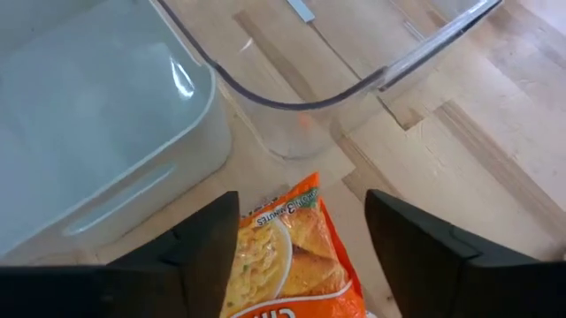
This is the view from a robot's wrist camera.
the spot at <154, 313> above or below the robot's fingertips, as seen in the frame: Below.
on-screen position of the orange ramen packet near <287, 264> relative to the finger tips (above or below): Below.
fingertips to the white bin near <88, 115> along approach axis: 11.5 centimetres.
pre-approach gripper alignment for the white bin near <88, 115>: Left 15.4 centimetres, then up 1.1 centimetres.
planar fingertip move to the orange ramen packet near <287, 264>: Left 0.7 centimetres, then down 4.6 centimetres.
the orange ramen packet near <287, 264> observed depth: 14.6 centimetres.
